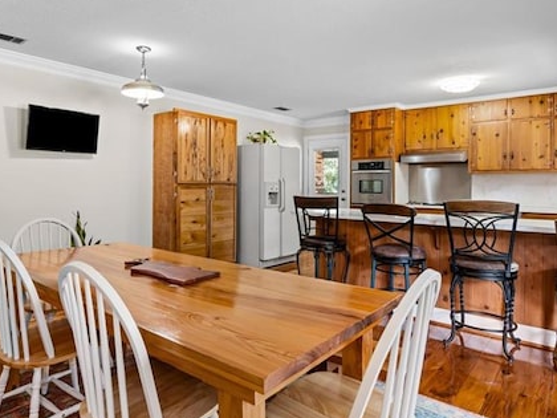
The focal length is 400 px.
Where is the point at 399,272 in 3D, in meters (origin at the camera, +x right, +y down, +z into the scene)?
(0.98, 0.51, 3.39)

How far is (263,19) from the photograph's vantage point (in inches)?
112

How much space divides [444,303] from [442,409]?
1.36 m

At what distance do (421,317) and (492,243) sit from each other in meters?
2.29

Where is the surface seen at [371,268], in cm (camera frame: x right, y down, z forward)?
(74, 47, 333)

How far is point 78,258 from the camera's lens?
2.27m

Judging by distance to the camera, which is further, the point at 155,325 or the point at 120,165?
the point at 120,165

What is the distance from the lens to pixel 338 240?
3590 mm

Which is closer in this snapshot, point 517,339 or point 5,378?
point 5,378

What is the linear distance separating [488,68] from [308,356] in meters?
4.17

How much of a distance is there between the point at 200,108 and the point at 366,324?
4.59 metres

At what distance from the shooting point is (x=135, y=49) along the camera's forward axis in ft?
11.2

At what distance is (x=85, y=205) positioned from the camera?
13.6 ft

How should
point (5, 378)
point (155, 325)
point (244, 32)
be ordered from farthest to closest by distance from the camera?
point (244, 32) → point (5, 378) → point (155, 325)

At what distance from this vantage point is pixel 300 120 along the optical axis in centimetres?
727

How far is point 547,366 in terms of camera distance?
2.78 m

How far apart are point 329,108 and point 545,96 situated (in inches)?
108

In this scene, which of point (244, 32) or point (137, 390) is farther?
point (244, 32)

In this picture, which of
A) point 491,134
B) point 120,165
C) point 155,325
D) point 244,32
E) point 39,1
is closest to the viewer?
point 155,325

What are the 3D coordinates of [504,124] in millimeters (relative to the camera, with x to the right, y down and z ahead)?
(2916, -1118, 5398)

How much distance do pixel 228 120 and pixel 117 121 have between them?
4.94 feet

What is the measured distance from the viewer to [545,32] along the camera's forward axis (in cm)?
325

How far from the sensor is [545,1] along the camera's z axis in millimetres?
2701
